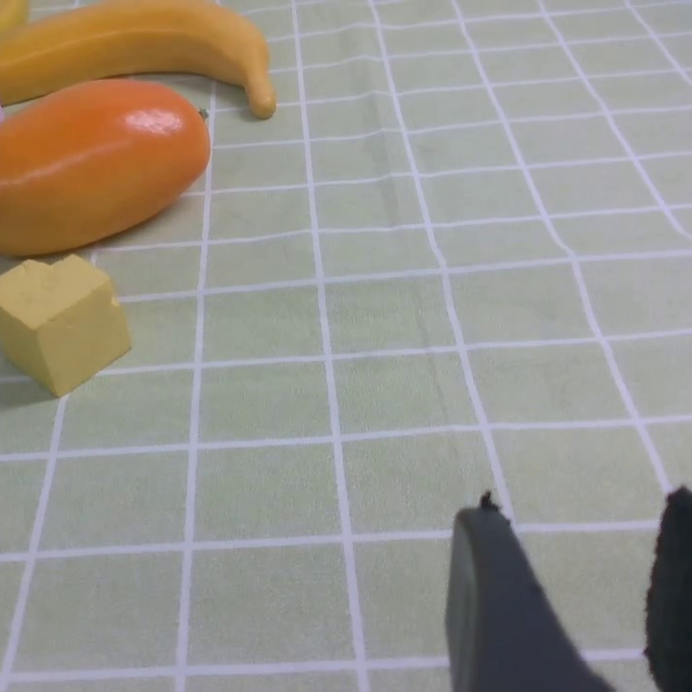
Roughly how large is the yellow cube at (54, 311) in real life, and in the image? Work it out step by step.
Real size ≈ 4.9 cm
Opposite edges: (25, 261), (92, 375)
Size in pixels = sqrt((92 - 25)^2 + (375 - 261)^2) = 132 px
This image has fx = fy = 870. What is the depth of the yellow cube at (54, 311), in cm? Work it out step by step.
Distance from the camera = focal length * real size / size in pixels = 870 * 4.9 / 132 = 32.3 cm
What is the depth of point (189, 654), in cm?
24.2
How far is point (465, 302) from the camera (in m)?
0.34
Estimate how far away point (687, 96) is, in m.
0.43
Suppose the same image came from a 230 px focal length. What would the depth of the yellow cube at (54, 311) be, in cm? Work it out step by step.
Distance from the camera = focal length * real size / size in pixels = 230 * 4.9 / 132 = 8.5 cm
